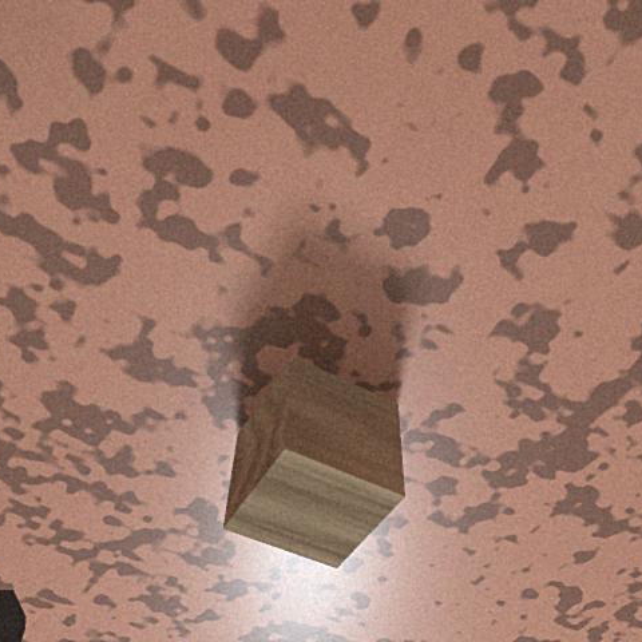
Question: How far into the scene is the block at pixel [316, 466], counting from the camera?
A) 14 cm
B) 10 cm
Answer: A

